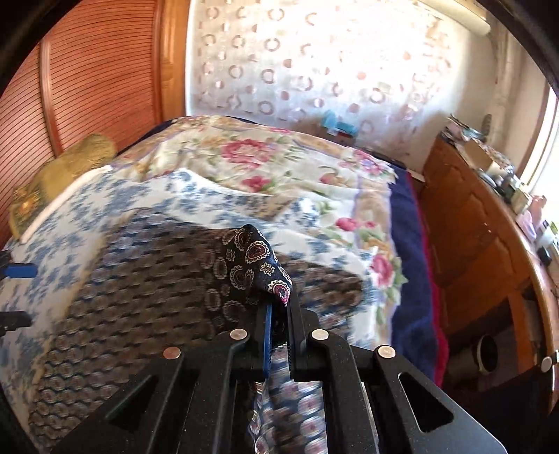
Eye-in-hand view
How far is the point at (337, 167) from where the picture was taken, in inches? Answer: 38.7in
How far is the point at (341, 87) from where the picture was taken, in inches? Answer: 55.3in
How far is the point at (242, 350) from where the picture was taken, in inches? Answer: 2.9in
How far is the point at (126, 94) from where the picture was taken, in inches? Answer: 28.6in
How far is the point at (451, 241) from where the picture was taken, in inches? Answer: 41.0in
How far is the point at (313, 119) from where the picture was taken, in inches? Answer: 65.8in
